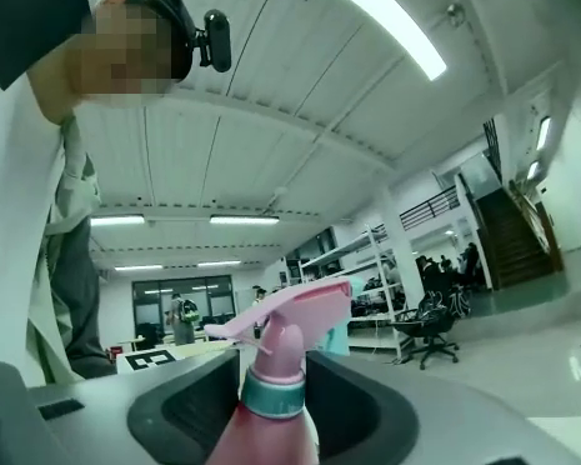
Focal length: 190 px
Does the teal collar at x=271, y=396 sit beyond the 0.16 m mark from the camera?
no

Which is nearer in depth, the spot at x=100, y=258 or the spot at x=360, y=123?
the spot at x=360, y=123

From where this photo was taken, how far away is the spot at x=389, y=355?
2.26 m

